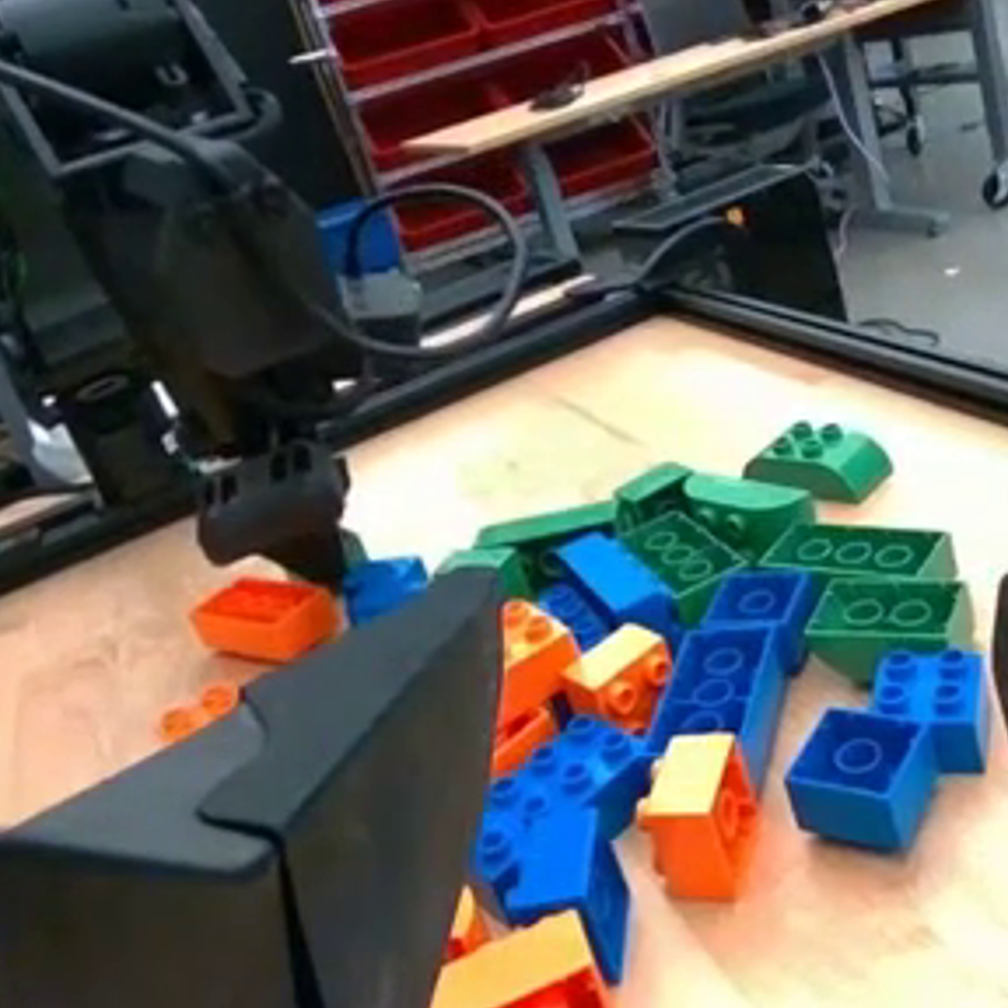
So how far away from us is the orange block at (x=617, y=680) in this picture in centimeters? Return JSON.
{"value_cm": 36.8}

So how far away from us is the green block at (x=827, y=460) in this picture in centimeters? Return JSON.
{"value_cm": 49.9}

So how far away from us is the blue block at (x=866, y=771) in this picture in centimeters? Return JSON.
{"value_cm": 31.1}

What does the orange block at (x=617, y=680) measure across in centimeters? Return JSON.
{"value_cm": 2.9}

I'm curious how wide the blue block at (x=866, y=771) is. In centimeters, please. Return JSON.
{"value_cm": 3.7}

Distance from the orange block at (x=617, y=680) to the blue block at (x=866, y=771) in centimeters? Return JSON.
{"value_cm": 9.1}

